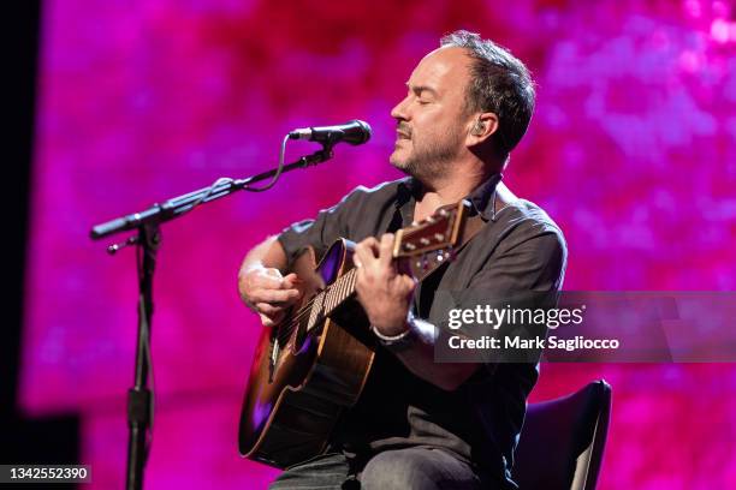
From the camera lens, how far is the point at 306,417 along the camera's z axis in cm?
534

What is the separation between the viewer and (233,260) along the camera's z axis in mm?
8336

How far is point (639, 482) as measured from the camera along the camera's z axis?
830cm

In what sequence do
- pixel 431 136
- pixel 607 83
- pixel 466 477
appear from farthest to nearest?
pixel 607 83 → pixel 431 136 → pixel 466 477

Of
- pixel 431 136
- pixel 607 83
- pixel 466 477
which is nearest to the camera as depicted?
pixel 466 477

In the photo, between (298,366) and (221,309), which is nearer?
(298,366)

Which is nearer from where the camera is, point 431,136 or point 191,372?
point 431,136

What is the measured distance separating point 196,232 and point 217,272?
193 mm

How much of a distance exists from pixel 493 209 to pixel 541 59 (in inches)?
110

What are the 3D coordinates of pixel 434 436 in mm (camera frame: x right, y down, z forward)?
(178, 511, 5145)

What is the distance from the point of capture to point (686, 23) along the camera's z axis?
8.23 metres

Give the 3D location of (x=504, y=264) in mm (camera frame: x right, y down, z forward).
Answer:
(365, 53, 5164)

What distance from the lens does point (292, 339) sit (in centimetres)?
567

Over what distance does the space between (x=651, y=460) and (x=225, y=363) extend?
187 centimetres

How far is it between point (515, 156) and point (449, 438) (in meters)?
3.34

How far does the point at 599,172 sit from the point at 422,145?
7.97 feet

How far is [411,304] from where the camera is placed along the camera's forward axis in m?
4.54

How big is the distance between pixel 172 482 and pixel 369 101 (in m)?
1.85

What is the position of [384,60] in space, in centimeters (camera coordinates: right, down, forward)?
(7, -80, 832)

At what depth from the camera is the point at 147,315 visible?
4.45 metres

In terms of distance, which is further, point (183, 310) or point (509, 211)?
point (183, 310)

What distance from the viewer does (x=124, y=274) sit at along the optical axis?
8289 mm

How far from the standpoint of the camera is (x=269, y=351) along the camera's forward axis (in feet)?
20.4
